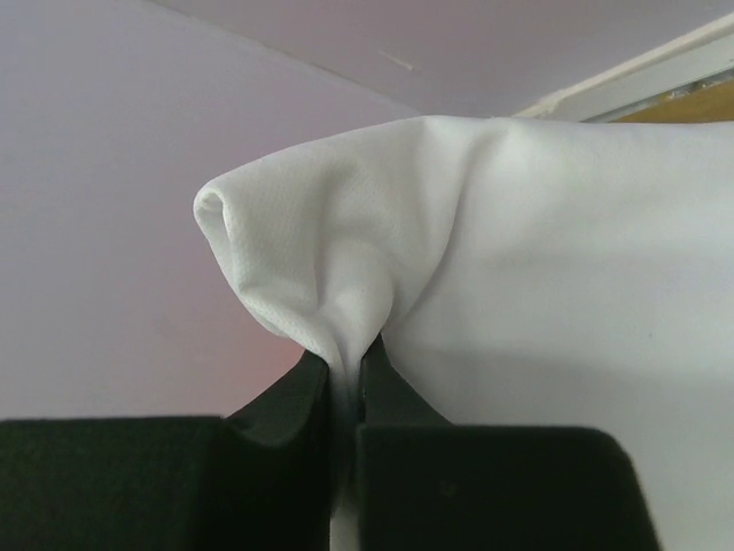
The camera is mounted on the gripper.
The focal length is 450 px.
The surface at (705, 43) sits 253 millimeters from the camera.
Comparing the surface at (318, 46) and the surface at (629, 255), the smaller distance from the camera belongs to the surface at (629, 255).
Of the surface at (55, 64) and the surface at (482, 202), the more remote from the camera is the surface at (55, 64).
As the crow flies, the surface at (55, 64) to the surface at (705, 43) is 364 millimeters.
